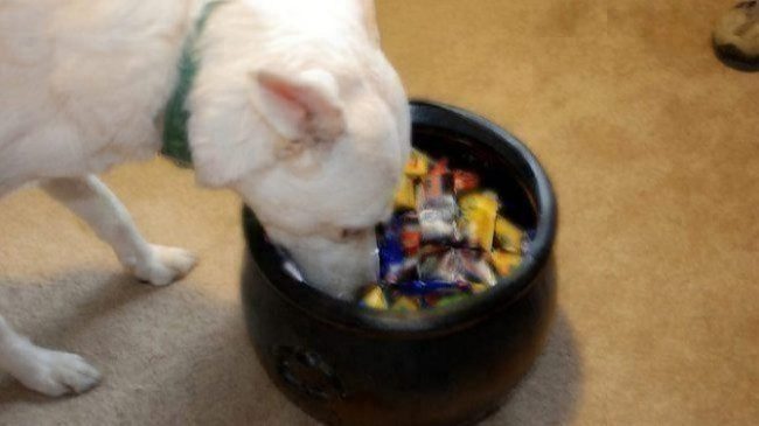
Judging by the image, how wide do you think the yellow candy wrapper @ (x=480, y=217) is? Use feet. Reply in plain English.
The breadth of the yellow candy wrapper @ (x=480, y=217) is about 0.1 ft.
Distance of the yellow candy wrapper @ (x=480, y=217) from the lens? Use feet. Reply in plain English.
The yellow candy wrapper @ (x=480, y=217) is at a depth of 4.4 ft.
